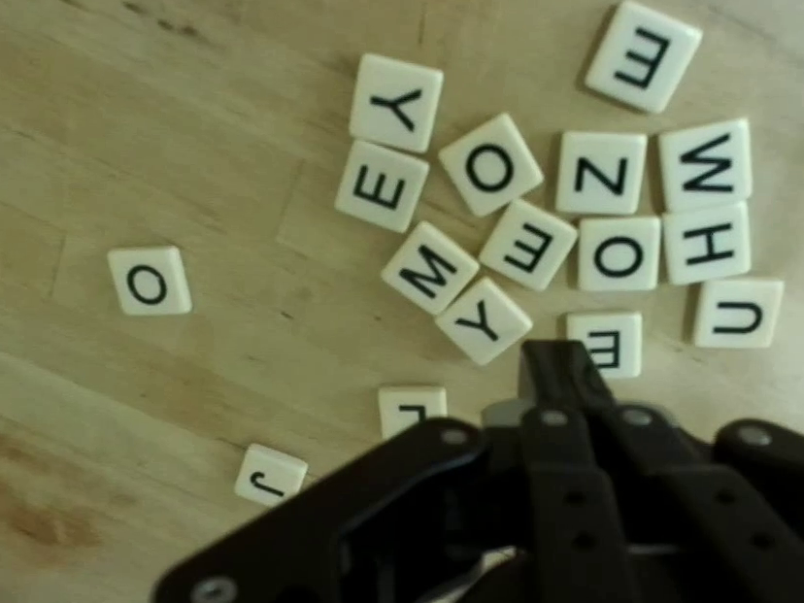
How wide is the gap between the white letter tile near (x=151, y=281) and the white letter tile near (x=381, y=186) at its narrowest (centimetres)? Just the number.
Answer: 4.5
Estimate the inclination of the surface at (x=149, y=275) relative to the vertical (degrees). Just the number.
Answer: 88
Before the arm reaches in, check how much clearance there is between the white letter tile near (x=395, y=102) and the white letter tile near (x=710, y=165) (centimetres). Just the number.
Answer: 5.1
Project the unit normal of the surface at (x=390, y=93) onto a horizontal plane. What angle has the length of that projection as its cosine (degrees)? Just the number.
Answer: 89
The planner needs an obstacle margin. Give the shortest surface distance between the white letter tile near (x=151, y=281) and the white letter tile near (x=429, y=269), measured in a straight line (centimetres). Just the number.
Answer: 5.3
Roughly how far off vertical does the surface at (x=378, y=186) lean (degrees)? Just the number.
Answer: 89
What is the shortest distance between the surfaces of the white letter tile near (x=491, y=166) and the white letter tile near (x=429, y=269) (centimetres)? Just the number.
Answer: 0.9
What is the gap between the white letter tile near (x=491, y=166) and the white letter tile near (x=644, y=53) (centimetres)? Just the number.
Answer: 1.8
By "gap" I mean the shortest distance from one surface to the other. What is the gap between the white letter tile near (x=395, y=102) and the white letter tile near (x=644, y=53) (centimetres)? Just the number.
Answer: 3.2
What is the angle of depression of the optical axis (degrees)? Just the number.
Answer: 64
